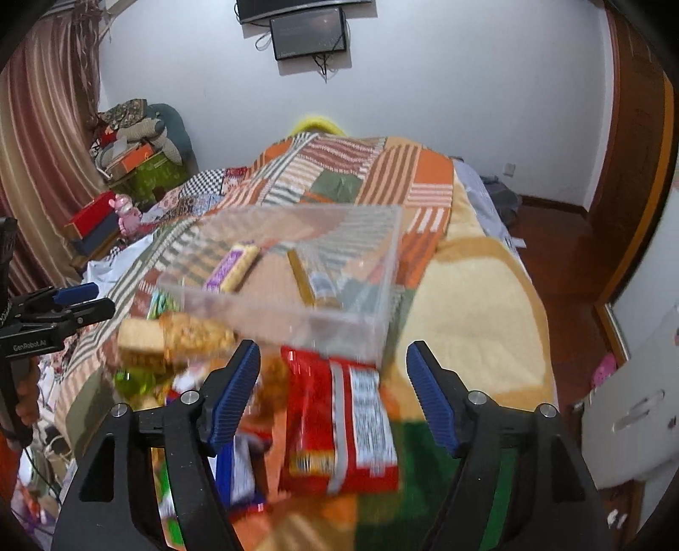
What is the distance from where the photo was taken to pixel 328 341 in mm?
227

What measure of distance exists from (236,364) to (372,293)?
0.221 meters

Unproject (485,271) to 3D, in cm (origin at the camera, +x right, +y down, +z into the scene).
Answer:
(18.0, -1.2, 27.1)

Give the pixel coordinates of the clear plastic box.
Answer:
(382,237)

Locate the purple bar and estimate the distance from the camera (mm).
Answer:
[234,267], 325 mm

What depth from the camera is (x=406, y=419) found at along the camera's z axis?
188 mm

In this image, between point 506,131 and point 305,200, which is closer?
point 305,200

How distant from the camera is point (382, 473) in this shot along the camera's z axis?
0.143 meters

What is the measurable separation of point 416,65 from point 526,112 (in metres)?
0.753

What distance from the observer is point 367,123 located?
1.323 m

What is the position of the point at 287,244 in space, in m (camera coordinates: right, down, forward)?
(-0.064, -0.054, 0.372)

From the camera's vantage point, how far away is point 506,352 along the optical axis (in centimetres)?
21.6

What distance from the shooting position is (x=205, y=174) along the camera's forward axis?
100.0 centimetres

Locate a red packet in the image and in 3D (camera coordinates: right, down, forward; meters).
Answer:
(340, 424), at (0.006, 0.094, 0.156)

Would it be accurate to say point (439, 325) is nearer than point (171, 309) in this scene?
Yes

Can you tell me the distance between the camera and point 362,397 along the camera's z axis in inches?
7.11

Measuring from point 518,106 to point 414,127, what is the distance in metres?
0.726

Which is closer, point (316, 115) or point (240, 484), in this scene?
point (240, 484)

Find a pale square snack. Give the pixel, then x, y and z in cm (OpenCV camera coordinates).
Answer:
[140,339], at (-18.9, 5.7, 20.6)

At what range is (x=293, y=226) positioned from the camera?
13.44 inches

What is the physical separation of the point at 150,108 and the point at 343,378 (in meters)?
2.067

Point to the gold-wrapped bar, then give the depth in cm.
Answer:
(314, 279), 26.8 cm
